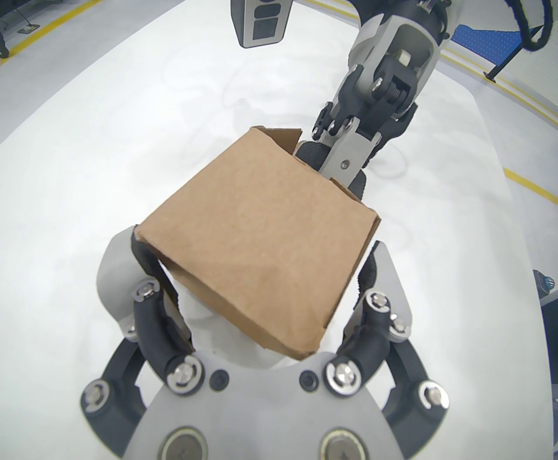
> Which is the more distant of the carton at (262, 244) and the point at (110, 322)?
The point at (110, 322).
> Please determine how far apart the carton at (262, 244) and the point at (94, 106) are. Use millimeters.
Around 236mm.
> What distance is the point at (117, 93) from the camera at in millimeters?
Around 205mm.
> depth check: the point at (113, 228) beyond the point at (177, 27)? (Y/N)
N.
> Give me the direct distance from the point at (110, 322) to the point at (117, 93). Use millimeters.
Around 224mm.
